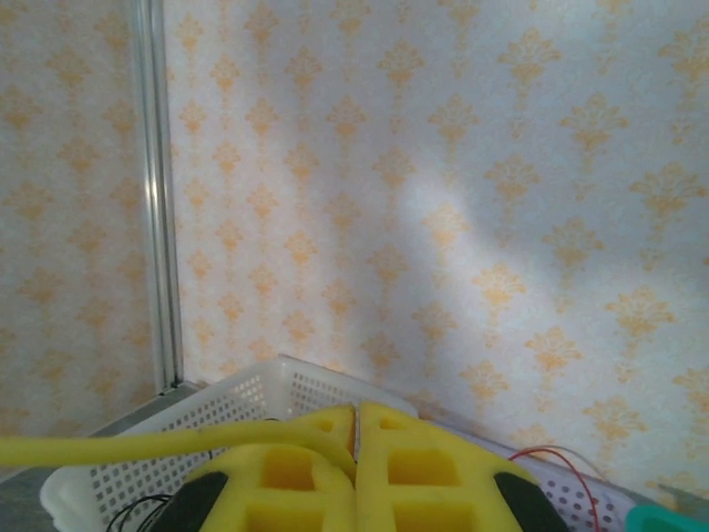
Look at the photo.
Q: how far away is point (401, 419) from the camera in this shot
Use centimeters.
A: Approximately 8.2 cm
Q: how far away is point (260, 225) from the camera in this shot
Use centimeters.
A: Approximately 66.7 cm
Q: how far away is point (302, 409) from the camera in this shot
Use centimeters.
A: Approximately 65.6 cm
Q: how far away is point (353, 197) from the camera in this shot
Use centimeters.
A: Approximately 57.5 cm
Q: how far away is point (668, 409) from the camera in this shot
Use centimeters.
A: Approximately 43.9 cm
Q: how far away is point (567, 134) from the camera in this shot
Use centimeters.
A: Approximately 43.6 cm
